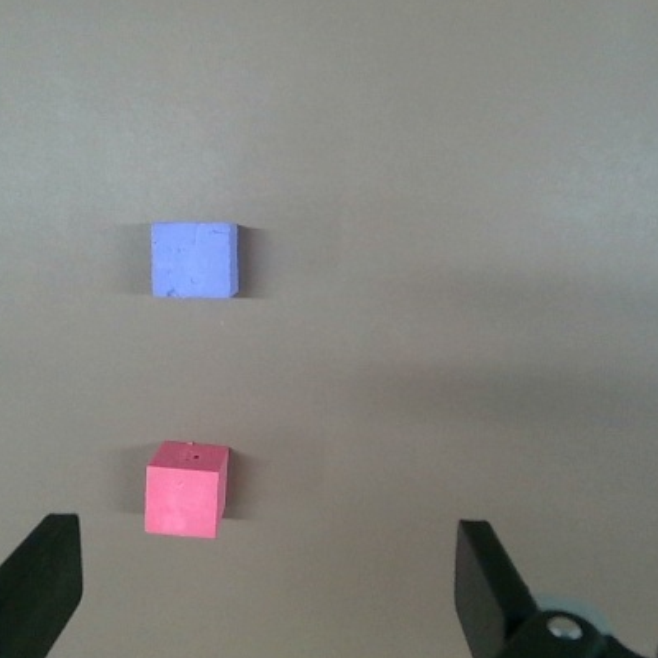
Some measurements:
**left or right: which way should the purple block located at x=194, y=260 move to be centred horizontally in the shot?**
right

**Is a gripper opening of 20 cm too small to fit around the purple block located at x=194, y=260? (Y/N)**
N

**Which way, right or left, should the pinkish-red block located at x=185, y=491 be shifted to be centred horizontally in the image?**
right

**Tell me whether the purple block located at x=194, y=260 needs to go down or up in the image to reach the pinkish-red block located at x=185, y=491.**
down

